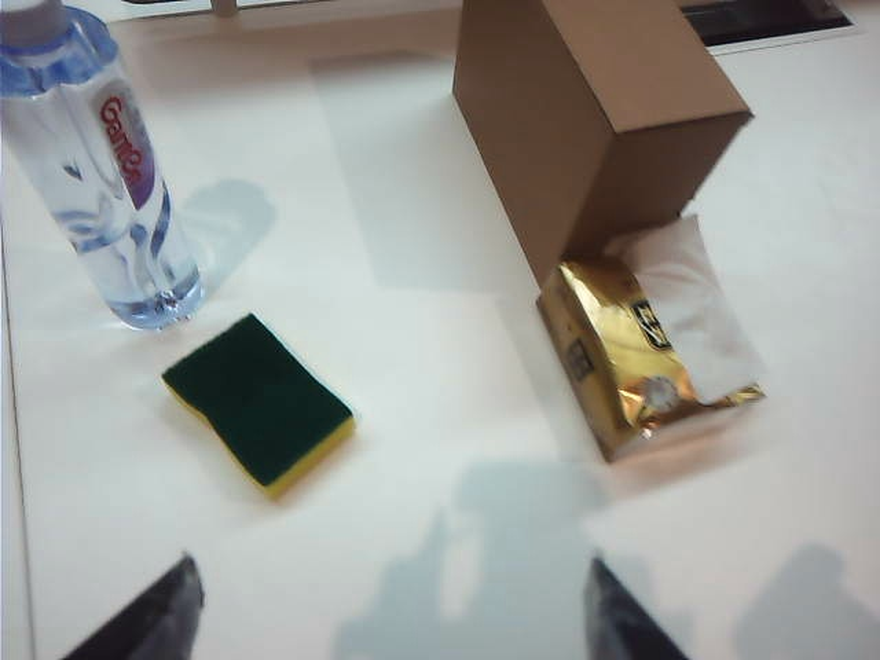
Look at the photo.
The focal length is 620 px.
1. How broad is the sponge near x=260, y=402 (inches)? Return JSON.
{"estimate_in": 2.6}
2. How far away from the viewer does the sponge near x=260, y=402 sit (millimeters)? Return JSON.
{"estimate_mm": 392}
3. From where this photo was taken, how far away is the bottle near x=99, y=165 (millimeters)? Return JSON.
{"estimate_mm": 304}
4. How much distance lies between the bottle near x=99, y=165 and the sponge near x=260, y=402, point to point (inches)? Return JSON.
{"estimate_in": 6.3}
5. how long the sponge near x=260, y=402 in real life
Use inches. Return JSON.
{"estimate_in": 4.1}
